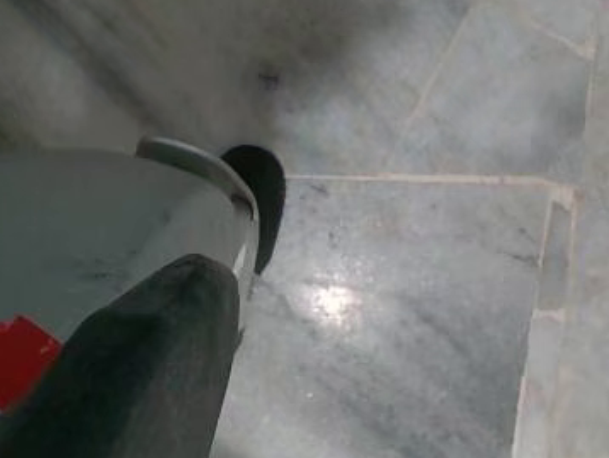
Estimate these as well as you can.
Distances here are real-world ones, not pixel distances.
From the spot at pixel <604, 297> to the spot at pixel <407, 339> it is 20 centimeters.
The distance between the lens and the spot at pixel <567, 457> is 65 centimeters.
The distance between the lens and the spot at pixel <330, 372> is 65 centimeters.
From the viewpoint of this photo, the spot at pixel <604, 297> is 64 centimeters away.
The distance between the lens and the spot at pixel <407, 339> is 64 centimeters.
